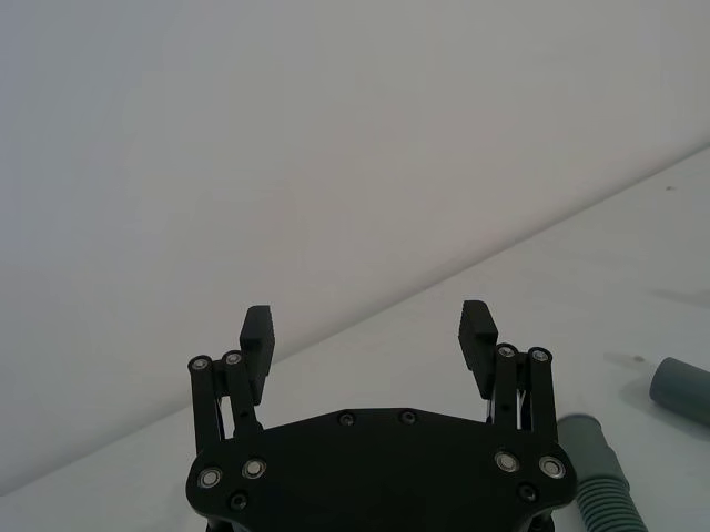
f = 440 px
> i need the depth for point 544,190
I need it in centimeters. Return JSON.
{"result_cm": 44.4}
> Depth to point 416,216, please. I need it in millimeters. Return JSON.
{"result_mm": 385}
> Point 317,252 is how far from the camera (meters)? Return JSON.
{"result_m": 0.353}
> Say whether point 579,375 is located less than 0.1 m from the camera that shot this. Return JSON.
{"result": false}
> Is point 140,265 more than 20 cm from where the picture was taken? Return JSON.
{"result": true}
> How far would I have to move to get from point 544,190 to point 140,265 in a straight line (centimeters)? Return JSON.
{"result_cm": 37.9}
